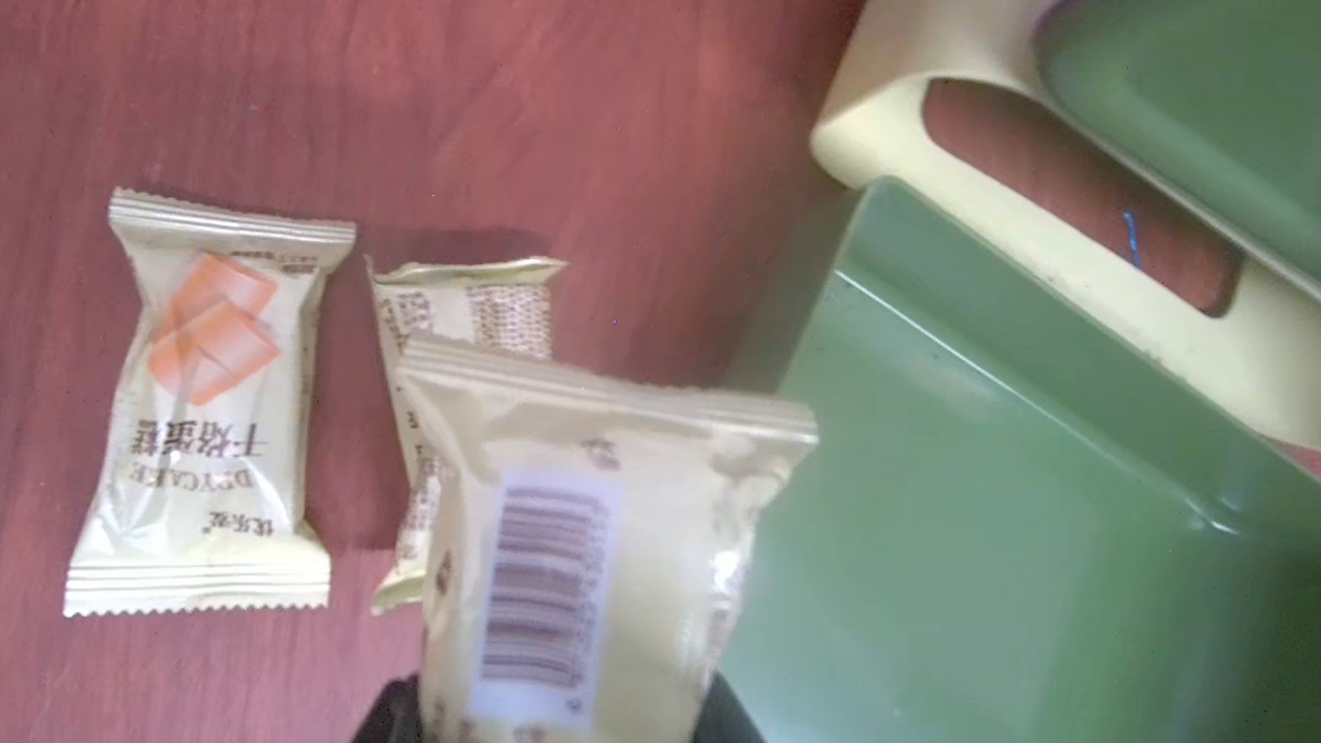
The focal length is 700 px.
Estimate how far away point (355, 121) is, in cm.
19.1
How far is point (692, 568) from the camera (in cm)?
7.5
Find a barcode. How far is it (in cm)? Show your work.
Pixel: (555, 523)
Opposite edges: (489, 591), (604, 608)
Size in the image = √((604 - 489)² + (608 - 591)²) = 116 px
Physical size ≈ 1.2 cm
Distance = focal length · physical size / size in the image = 700 · 1.2 / 116 = 7.2 cm
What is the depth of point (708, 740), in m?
0.077
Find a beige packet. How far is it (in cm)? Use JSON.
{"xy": [199, 536], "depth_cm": 16.0}
